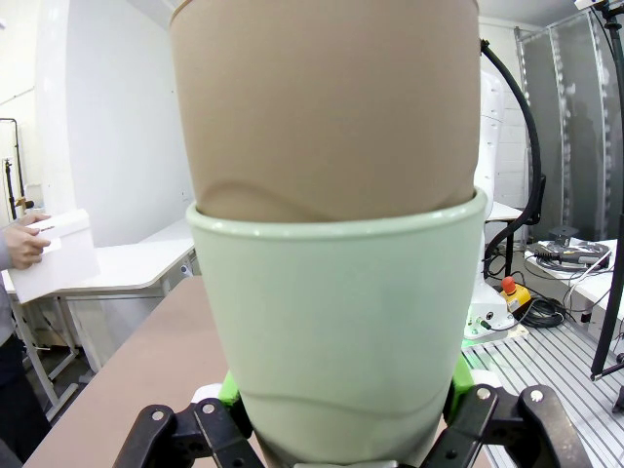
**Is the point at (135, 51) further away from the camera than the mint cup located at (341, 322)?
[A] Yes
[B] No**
[A] Yes

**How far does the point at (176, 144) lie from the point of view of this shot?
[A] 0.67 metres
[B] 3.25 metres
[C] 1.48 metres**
[B] 3.25 metres

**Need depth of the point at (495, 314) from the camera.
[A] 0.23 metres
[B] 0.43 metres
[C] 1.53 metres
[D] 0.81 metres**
[D] 0.81 metres

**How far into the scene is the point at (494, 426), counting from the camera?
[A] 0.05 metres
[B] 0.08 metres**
[B] 0.08 metres

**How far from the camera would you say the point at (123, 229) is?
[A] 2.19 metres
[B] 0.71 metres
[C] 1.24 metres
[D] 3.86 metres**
[A] 2.19 metres

